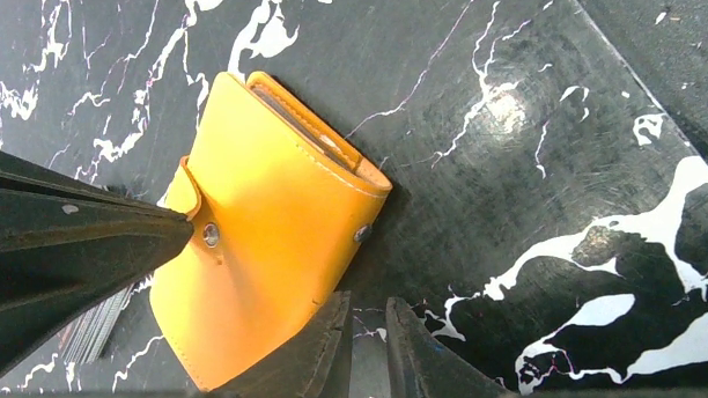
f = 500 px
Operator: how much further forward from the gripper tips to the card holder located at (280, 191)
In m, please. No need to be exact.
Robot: Roughly 0.03m.
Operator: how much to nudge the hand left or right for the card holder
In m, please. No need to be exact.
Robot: From here, 0.03m left.
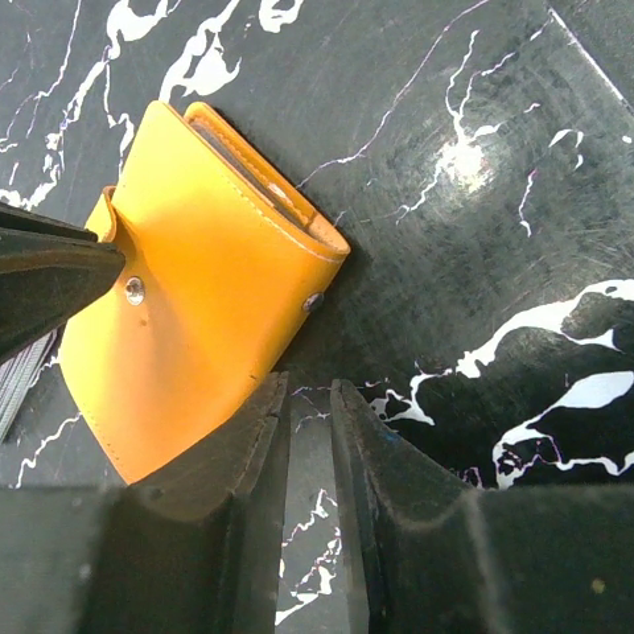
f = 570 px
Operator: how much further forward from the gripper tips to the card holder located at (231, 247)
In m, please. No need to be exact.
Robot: Roughly 0.03m.
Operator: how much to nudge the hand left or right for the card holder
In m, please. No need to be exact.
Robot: From here, 0.02m left.
